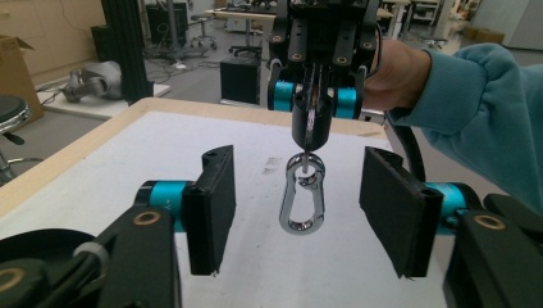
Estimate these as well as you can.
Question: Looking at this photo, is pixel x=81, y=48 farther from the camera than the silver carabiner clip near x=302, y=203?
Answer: yes

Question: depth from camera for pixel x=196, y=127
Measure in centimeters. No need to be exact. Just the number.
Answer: 55

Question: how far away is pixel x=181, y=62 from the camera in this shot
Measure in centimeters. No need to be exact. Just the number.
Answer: 340

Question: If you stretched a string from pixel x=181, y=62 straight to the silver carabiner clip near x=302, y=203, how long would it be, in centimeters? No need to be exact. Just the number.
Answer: 344

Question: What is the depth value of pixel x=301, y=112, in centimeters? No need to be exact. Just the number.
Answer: 13

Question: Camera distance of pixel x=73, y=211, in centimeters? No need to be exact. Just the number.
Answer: 34

